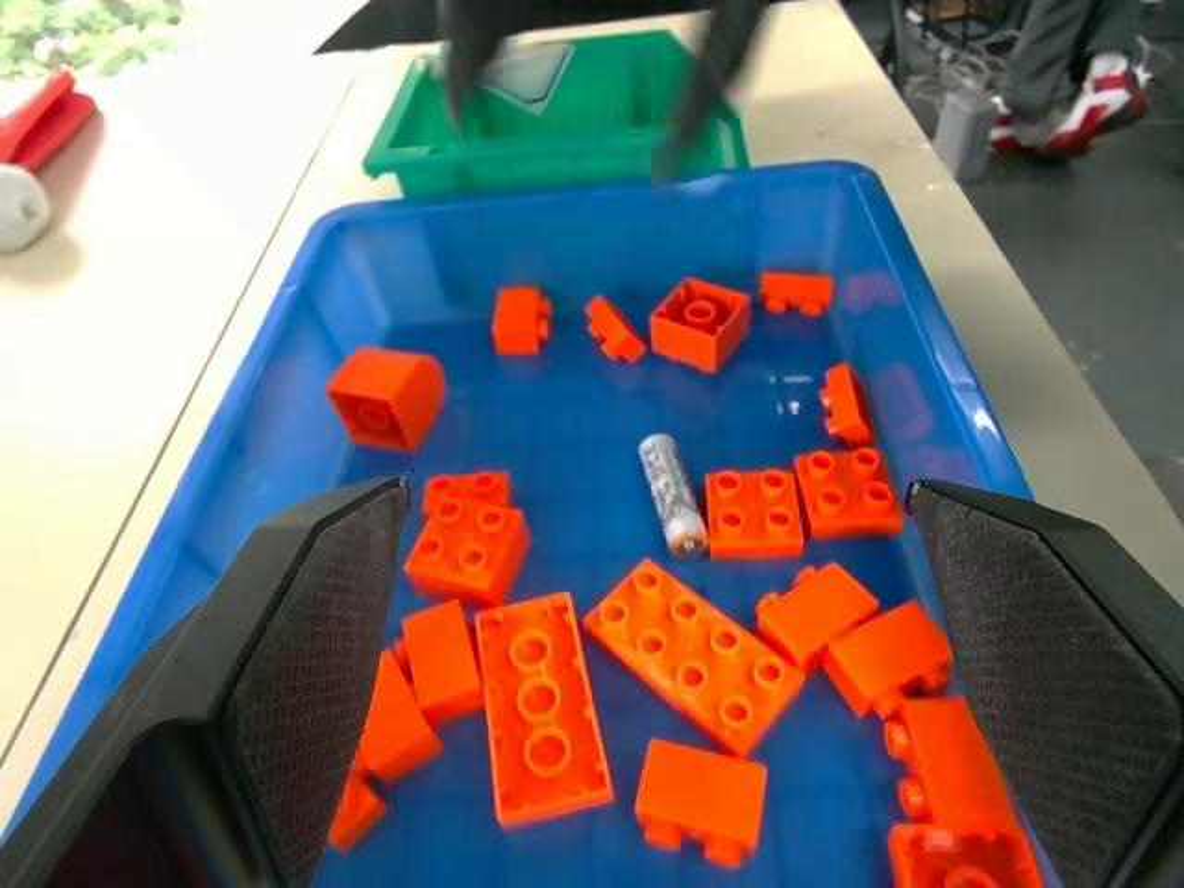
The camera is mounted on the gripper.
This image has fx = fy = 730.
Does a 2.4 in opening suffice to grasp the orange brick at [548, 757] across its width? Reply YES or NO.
YES
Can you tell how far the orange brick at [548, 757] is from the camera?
About 7.5 in.
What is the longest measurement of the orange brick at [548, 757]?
It's 2.4 in long.
